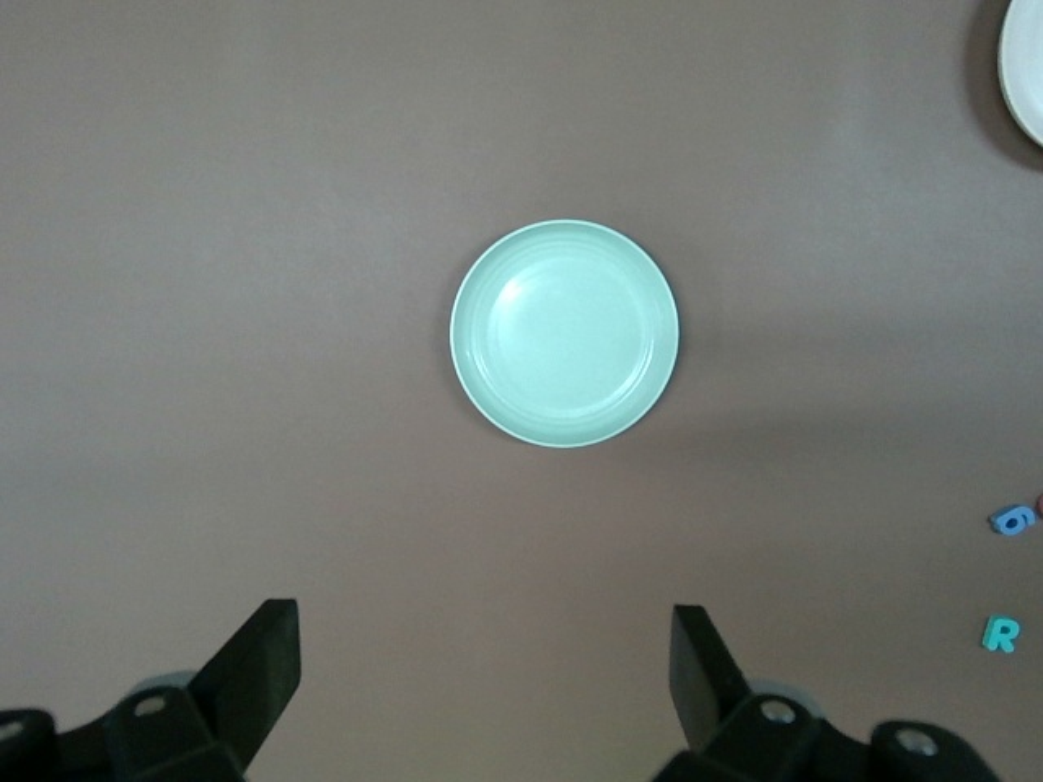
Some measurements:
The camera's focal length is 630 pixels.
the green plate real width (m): 0.202
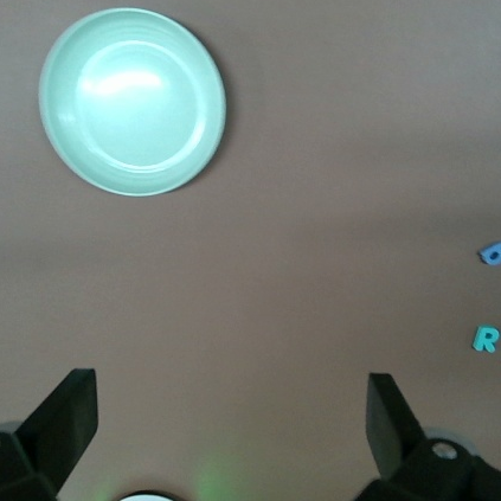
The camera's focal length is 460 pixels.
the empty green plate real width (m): 0.203
